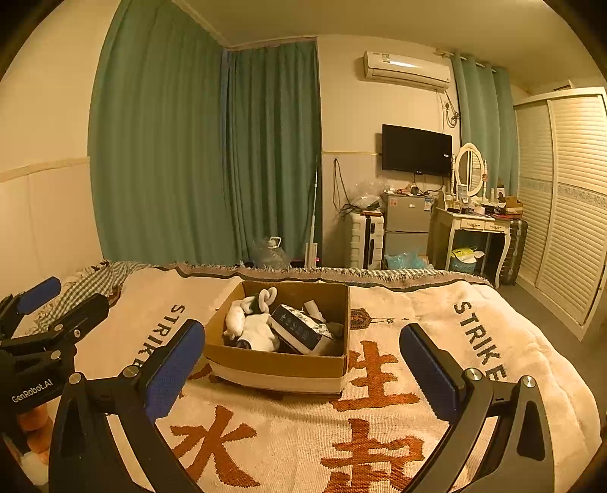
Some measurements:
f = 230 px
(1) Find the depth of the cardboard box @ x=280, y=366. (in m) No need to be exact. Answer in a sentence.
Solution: The camera is separated from the cardboard box @ x=280, y=366 by 0.28 m.
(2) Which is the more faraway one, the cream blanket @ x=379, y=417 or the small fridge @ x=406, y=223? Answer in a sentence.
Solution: Comparing how far the cream blanket @ x=379, y=417 and the small fridge @ x=406, y=223 are from the camera, the farther is the small fridge.
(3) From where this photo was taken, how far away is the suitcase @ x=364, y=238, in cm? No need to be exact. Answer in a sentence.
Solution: Looking through the camera, the suitcase @ x=364, y=238 is about 176 cm away.
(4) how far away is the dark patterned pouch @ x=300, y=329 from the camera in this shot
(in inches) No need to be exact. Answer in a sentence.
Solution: The dark patterned pouch @ x=300, y=329 appears at a camera distance of 14 in.
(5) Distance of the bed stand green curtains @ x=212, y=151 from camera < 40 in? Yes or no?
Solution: no
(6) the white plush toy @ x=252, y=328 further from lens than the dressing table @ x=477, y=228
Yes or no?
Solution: no
